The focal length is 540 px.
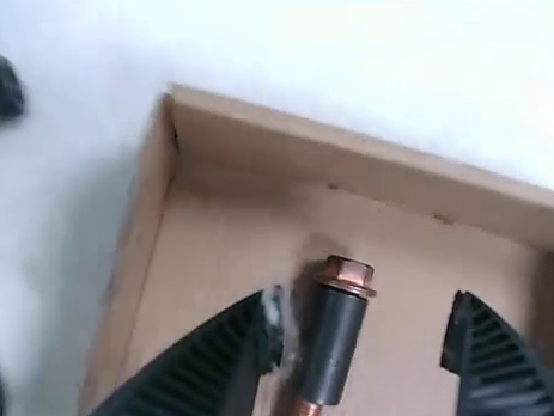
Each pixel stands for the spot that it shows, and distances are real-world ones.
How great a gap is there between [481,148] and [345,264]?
72mm

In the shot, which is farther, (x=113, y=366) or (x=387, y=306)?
(x=387, y=306)

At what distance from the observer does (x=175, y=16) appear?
19.0cm

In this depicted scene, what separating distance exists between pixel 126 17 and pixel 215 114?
0.082 meters

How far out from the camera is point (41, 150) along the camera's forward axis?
0.180 m

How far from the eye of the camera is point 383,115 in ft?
0.627

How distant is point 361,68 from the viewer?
0.634ft

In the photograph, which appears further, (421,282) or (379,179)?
(421,282)

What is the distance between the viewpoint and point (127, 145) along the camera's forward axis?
18.4 cm

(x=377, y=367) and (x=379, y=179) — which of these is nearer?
(x=379, y=179)

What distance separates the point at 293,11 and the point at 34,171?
0.103 metres

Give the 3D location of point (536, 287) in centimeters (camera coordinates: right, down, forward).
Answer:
(9.6, 2.9, 19.3)

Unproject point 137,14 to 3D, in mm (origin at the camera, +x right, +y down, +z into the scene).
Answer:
(-47, -65, 189)

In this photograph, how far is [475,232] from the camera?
191 mm

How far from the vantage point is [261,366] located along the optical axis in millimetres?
122

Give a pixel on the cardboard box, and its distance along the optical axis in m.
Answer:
(405, 173), 0.140 m

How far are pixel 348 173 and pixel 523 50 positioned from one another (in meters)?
0.103

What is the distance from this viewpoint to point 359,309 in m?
0.168
